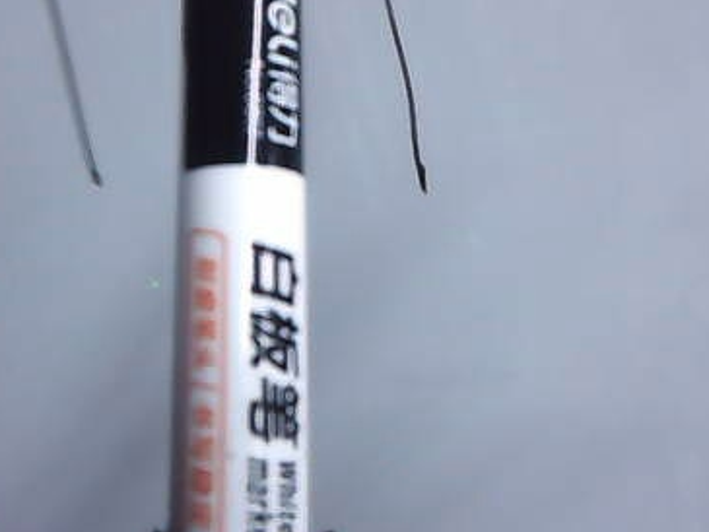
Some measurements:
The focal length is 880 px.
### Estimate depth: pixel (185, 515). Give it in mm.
89 millimeters

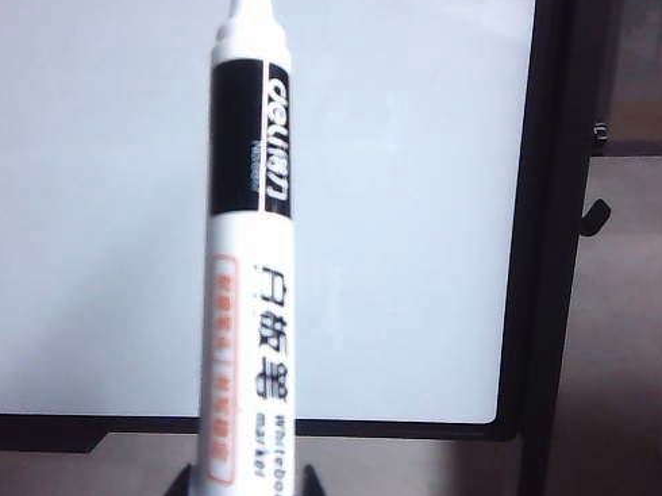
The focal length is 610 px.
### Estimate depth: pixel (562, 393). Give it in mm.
1575 millimeters

